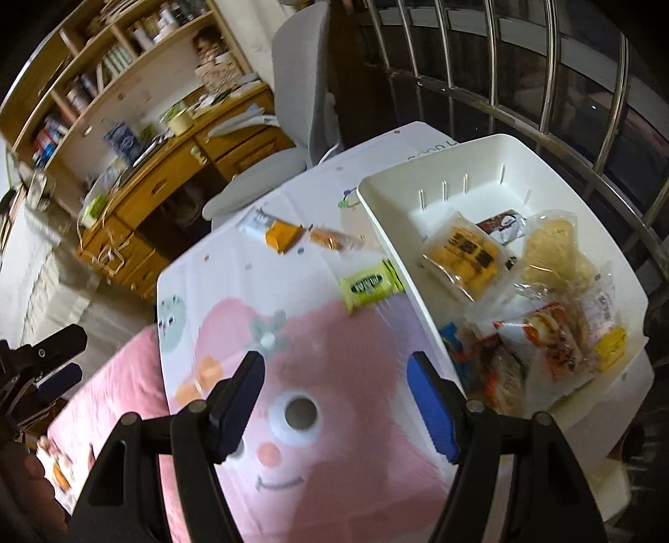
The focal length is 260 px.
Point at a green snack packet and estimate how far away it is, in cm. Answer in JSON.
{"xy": [375, 283], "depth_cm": 29.3}
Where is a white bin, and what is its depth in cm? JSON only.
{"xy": [505, 174], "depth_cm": 29.8}
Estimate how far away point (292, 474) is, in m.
0.236
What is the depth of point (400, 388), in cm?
25.0
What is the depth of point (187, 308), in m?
0.397
